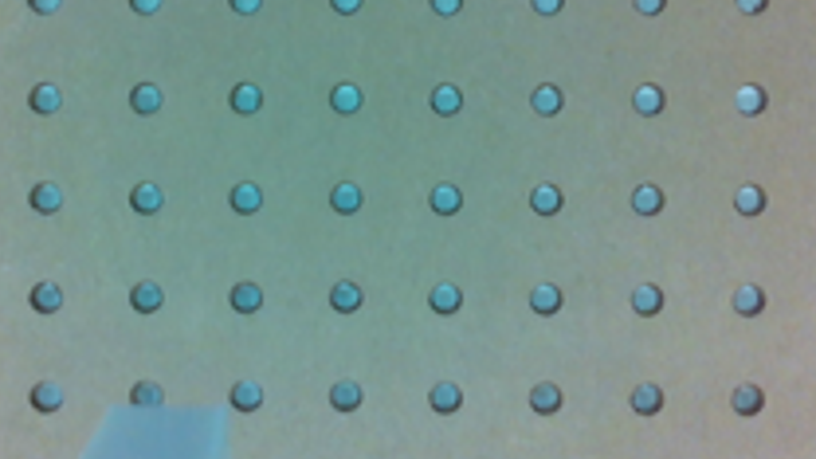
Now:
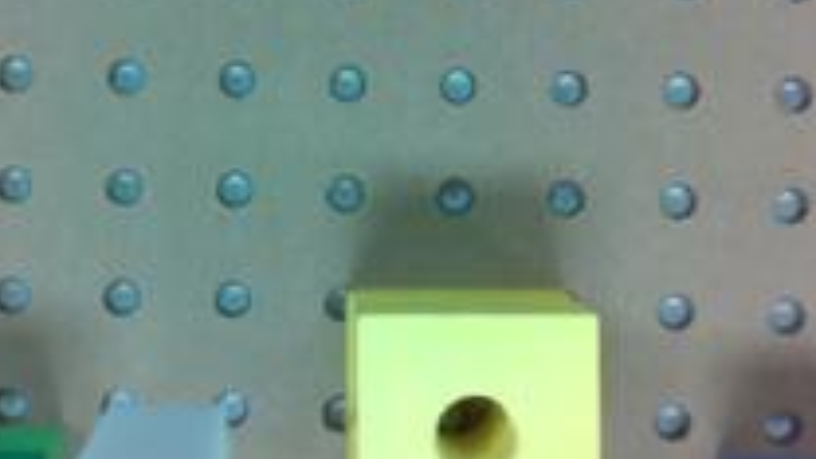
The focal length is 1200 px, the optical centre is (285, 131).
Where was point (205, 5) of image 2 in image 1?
out of view
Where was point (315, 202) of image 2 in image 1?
out of view
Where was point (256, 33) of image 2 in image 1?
out of view
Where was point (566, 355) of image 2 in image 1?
out of view
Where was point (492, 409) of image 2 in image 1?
out of view
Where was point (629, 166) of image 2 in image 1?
out of view
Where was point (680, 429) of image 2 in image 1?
out of view
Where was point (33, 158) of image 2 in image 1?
out of view
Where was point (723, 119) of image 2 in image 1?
out of view
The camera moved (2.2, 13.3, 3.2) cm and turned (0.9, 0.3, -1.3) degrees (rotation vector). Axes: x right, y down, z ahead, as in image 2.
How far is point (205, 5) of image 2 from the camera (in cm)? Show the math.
Match in image 1: out of view, so can't triangulate
Estimated depth ≈ 27.0 cm
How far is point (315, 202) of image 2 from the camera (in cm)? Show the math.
Match in image 1: out of view, so can't triangulate
Estimated depth ≈ 27.1 cm
